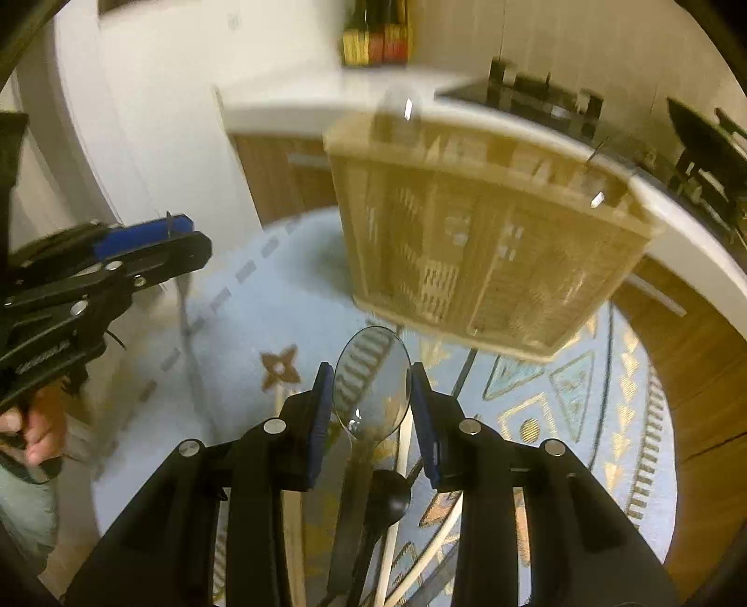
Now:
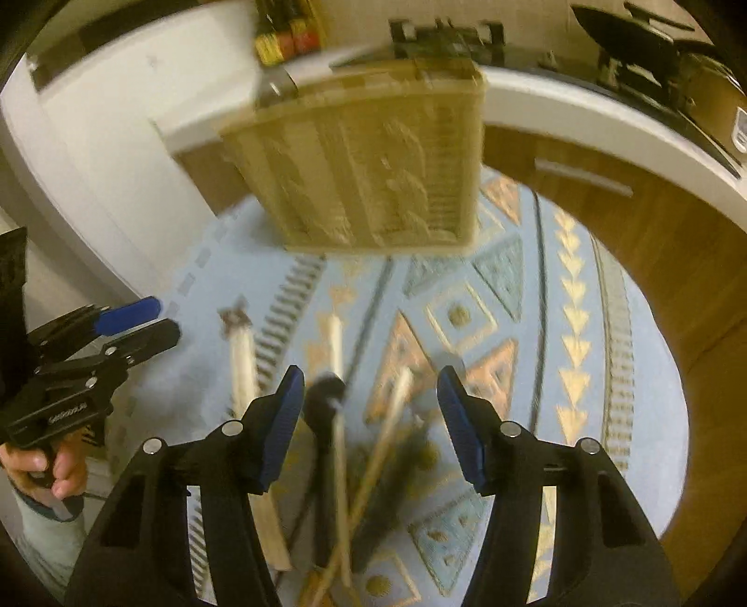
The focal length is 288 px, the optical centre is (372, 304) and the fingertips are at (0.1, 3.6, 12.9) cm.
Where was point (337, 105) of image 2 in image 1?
[519, 192]
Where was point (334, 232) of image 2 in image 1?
[424, 307]
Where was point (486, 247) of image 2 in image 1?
[564, 359]
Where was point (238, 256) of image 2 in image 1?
[289, 286]
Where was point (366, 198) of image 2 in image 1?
[485, 293]
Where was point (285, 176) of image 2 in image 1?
[400, 235]
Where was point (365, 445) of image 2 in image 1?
[417, 546]
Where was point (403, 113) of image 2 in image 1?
[581, 233]
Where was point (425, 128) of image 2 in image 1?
[590, 254]
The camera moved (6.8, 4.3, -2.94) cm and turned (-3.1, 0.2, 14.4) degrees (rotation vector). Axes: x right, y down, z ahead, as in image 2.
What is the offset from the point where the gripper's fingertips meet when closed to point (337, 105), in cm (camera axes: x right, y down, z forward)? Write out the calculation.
Same point in image 1: (519, 192)
Lens distortion: too large to triangulate
Depth ≈ 13.3 cm
Right of the camera ≈ -2.0 cm
Down from the camera ≈ -11.2 cm
Offset = (right, down, depth) - fingertips = (-2.0, -11.2, 13.3) - (0.1, 3.6, 12.9) = (-2.1, -14.8, 0.4) cm
Would closing now pinch that exact spot? no
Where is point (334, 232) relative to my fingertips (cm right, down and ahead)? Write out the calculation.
Same point in image 1: (424, 307)
Lens distortion: small
With the camera's turn undone = (424, 307) rotated by (3.1, -0.2, -14.4) degrees = (420, 279)
Parallax in x = 420 - 334 = 86 px
Pixels from centre = 420 - 372 = 48 px
Depth = (focal length × move right - pixels from centre × move ahead) / parallax = (288 × 6.8 - 48 × (-2.94)) / 86 = (1958.4 - (-141.12)) / 86 = 2099.52 / 86 = 24.4 cm
Right of the camera ≈ -3.3 cm
Down from the camera ≈ -6.3 cm
Offset = (right, down, depth) - fingertips = (-3.3, -6.3, 24.4) - (0.1, 3.6, 12.9) = (-3.4, -9.9, 11.5) cm
Would closing now pinch that exact spot? no
